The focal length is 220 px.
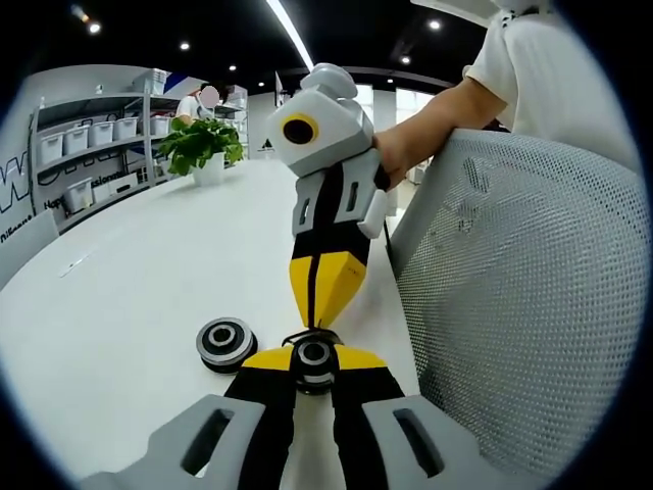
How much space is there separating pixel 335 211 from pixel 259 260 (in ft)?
0.423

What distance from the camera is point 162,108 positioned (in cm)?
193.9

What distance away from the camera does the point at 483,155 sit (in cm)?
16.6

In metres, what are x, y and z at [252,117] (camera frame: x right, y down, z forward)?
(-1.798, -3.360, 4.562)

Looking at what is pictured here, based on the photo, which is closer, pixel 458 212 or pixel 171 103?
pixel 458 212

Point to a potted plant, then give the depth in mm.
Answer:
(198, 148), 651 mm

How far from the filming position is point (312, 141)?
149 mm

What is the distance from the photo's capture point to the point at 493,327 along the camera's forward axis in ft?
0.360

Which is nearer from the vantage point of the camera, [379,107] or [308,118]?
[308,118]

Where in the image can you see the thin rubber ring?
[290,339]

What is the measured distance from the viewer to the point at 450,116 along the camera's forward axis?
8.29 inches

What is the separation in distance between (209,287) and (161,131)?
284.8 centimetres

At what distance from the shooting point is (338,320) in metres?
0.174

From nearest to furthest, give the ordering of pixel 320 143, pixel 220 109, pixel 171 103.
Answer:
pixel 320 143 → pixel 171 103 → pixel 220 109

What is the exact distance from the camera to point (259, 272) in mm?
236

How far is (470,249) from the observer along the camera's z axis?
161 millimetres

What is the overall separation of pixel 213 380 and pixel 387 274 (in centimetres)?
19.8

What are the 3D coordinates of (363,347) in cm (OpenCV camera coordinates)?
(3.0, 7.3, 14.7)

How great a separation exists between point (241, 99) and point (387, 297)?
4852mm
